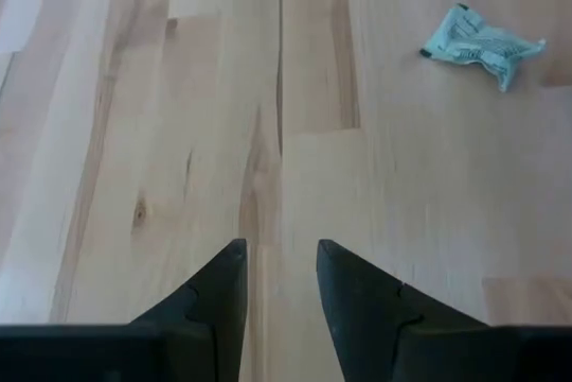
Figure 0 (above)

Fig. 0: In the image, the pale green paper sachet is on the right.
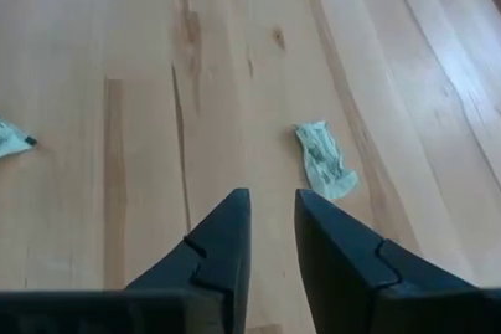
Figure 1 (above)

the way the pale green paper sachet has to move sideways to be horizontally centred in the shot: left.
